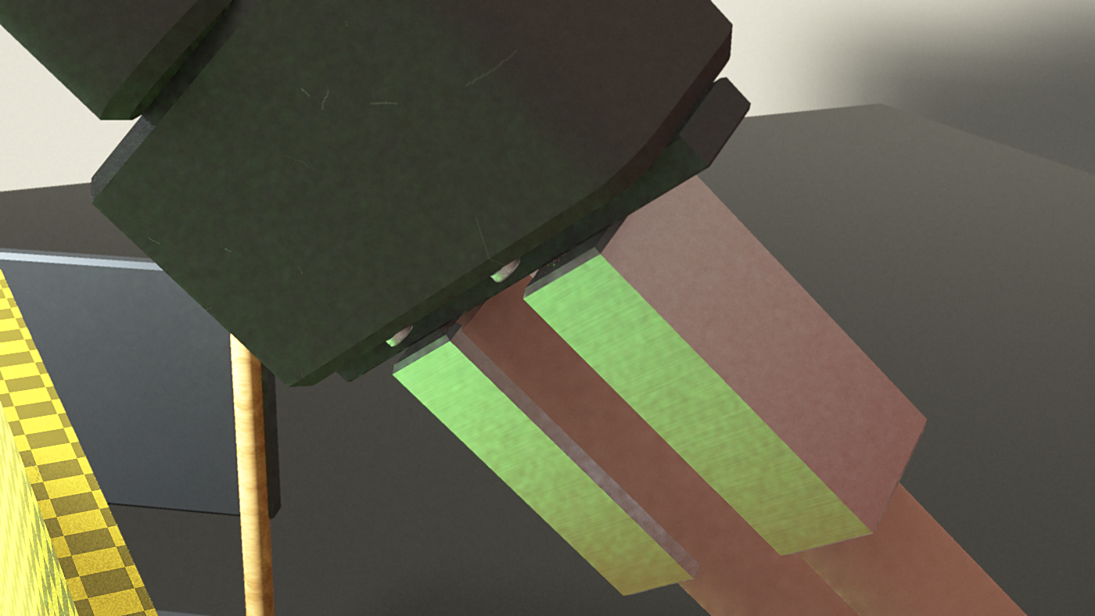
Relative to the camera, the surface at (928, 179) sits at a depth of 194.9 inches.
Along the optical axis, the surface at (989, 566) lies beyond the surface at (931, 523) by 92.6 inches.
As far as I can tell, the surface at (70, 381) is 57.9 inches from the camera.
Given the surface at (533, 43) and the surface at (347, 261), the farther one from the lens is the surface at (347, 261).
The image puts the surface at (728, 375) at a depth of 8.5 inches.
